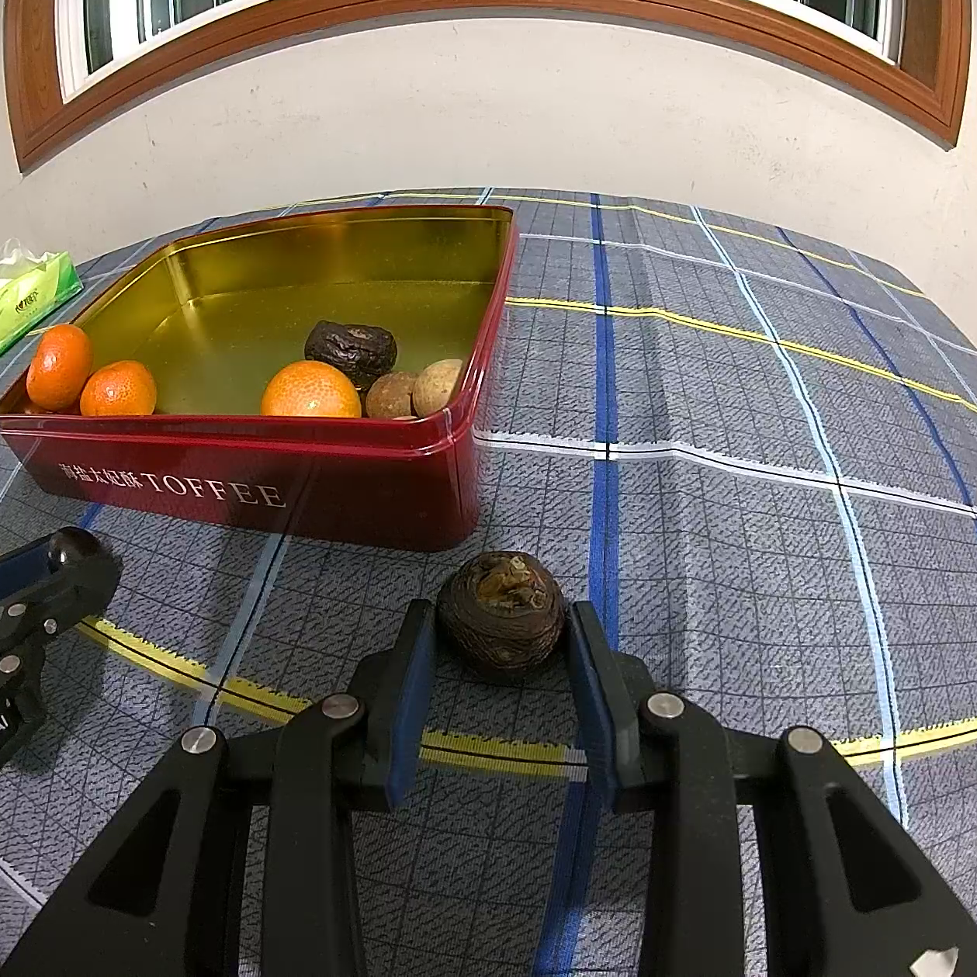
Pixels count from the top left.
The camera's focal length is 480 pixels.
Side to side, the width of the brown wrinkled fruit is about 3.0 centimeters.
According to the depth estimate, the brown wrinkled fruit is 11.0 centimeters from the camera.
